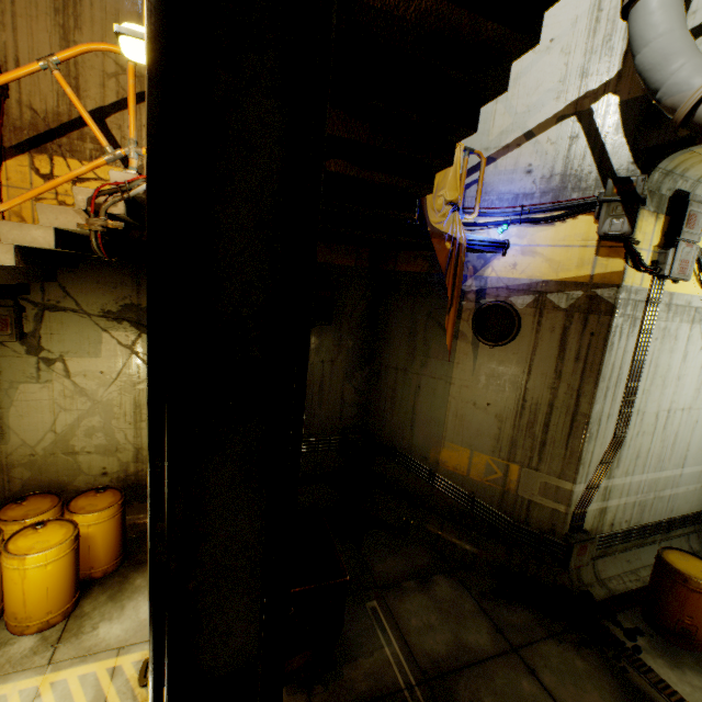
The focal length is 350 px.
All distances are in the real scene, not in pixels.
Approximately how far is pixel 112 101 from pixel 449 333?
21.4 ft

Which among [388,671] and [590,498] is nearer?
[388,671]

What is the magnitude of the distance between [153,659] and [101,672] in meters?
4.47

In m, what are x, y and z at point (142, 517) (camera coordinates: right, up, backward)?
(-4.07, -3.23, -6.83)

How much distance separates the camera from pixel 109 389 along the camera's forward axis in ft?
20.6

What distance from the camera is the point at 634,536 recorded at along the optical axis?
685 cm

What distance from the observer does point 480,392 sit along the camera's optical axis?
664cm

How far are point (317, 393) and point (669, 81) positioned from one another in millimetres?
6946

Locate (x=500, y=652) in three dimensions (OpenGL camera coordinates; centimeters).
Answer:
(216, -434, -506)

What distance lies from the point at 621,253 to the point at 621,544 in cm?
551

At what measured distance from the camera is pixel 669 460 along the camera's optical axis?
6.75 metres

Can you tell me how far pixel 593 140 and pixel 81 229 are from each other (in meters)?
7.18

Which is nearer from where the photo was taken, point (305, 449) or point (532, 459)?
point (532, 459)

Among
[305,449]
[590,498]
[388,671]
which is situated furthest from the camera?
[305,449]

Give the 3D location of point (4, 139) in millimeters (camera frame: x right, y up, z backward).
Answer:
(-5095, 3109, -5168)

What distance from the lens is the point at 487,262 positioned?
6359 mm

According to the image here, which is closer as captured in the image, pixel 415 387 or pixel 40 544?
pixel 40 544

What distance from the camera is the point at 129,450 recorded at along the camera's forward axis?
6602 mm

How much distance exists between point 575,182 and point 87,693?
9.47m

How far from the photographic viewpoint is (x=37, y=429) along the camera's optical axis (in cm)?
603

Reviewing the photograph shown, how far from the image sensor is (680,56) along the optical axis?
12.7 ft

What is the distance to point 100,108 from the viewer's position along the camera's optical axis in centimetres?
547

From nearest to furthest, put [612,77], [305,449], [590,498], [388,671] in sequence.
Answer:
[388,671] → [612,77] → [590,498] → [305,449]
